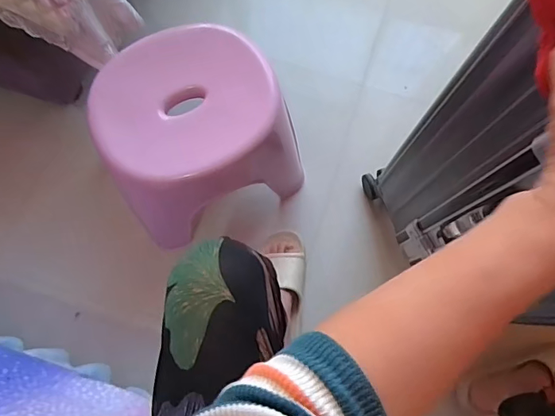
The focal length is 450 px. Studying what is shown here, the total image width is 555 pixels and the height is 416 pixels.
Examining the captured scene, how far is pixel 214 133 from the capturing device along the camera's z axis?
27.53 inches

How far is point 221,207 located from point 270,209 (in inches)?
4.56

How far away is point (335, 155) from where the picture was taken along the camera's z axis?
0.96 m

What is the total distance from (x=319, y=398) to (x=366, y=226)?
2.258ft

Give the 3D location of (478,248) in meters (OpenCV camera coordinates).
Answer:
(0.115, 0.023, 0.259)

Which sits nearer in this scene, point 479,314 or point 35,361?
point 479,314

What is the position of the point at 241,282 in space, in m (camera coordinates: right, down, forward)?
(-0.033, 0.069, 0.418)

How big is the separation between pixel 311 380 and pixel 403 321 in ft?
0.20

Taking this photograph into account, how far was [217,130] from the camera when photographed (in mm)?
701

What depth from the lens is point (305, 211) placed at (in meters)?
0.91

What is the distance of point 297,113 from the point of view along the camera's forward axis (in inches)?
39.98

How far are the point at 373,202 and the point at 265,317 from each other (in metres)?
0.55

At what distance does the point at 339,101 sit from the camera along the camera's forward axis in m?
1.01

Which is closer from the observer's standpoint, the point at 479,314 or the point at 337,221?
the point at 479,314

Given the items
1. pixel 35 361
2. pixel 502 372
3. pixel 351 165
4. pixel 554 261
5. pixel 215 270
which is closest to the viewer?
pixel 554 261

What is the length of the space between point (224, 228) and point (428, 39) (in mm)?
601

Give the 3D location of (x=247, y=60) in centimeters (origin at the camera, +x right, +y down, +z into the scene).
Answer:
(-4.7, -23.0, 70.7)

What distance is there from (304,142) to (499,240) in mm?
746

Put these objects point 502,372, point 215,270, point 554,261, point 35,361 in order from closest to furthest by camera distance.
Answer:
point 554,261 → point 215,270 → point 35,361 → point 502,372

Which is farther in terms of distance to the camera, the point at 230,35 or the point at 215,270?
the point at 230,35

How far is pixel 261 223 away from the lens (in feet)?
3.24

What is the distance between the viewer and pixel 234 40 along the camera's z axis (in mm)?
707

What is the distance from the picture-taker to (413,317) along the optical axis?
255mm
